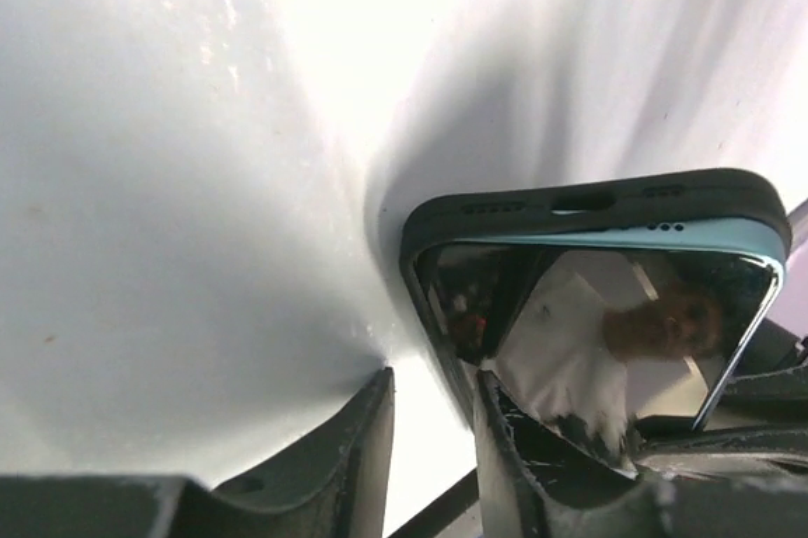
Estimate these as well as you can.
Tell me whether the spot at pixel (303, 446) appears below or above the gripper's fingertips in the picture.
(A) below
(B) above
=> A
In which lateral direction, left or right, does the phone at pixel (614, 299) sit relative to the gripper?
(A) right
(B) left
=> A
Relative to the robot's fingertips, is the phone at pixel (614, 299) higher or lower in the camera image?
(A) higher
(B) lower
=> A
